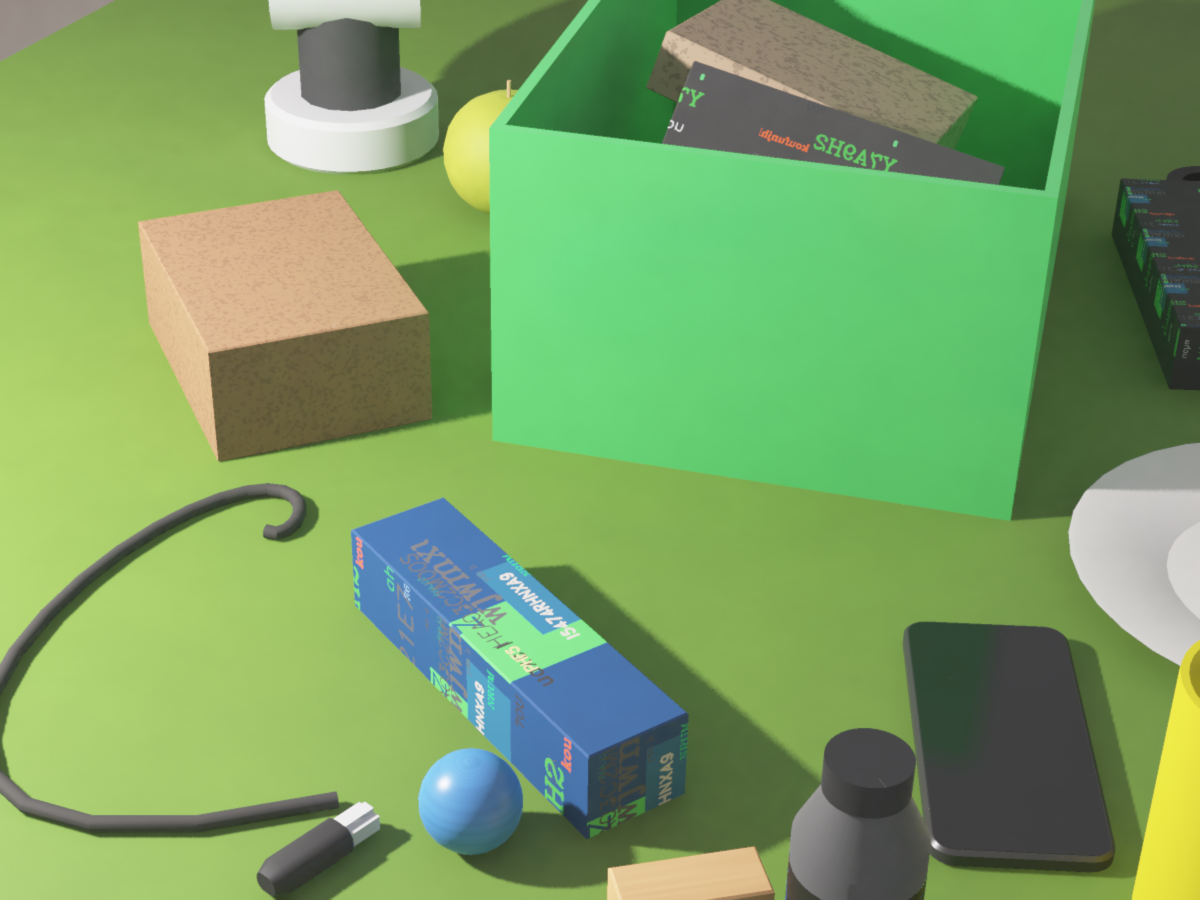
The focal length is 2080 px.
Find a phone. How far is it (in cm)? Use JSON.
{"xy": [1004, 749], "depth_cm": 84.3}
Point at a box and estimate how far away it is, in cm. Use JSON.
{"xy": [285, 324], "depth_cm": 102.1}
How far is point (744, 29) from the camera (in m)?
1.153
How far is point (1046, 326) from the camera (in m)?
1.165
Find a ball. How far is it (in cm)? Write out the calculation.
Location: (471, 801)
Edges: (471, 749), (471, 854)
Size in the image = 854 − 749 = 105 px
Real size ≈ 3.9 cm
Depth = focal length × real size ÷ size in the image = 2080 × 3.9 ÷ 105 = 77.3 cm
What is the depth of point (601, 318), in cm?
99.9
